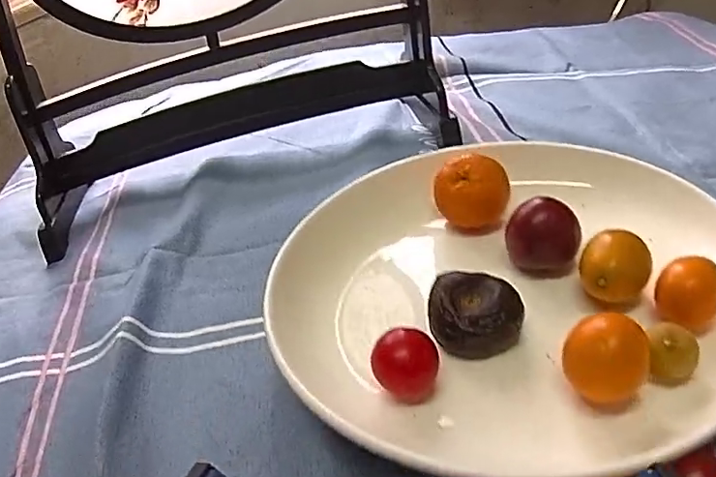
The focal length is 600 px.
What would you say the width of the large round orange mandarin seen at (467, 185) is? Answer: approximately 46 mm
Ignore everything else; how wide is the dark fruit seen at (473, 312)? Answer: approximately 44 mm
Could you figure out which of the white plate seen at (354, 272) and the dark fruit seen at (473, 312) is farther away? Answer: the white plate
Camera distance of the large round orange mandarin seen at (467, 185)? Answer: approximately 344 mm
